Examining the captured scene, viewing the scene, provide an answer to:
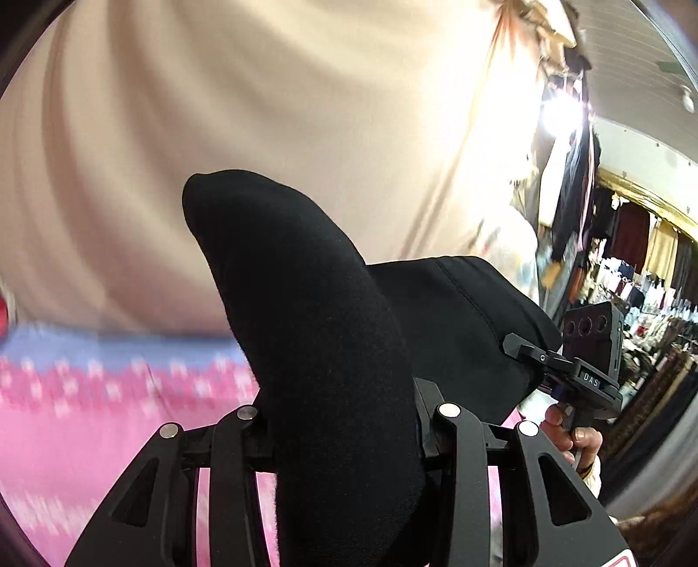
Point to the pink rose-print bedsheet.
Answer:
[87,414]

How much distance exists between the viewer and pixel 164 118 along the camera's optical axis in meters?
0.243

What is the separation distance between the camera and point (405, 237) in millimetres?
669

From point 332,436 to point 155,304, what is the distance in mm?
513

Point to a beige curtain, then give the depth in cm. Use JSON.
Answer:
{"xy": [261, 109], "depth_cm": 31.4}

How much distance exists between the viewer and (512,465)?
60 millimetres

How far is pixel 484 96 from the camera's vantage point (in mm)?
501

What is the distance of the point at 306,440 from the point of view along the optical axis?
0.063m

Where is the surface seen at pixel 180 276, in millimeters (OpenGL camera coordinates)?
(-289, 29, -397)

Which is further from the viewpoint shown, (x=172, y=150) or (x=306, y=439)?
(x=172, y=150)

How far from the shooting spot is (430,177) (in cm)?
58.3

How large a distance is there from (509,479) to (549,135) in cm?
123.0

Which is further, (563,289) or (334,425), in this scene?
(563,289)

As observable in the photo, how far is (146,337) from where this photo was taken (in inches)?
18.71

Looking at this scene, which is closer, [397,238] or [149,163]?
[149,163]

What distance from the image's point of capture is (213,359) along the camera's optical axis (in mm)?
540

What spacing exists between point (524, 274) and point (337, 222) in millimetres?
620

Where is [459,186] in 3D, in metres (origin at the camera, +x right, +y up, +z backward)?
(0.295, 0.291, -0.654)

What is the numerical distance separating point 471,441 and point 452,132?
0.665m

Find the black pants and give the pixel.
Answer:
(305, 314)
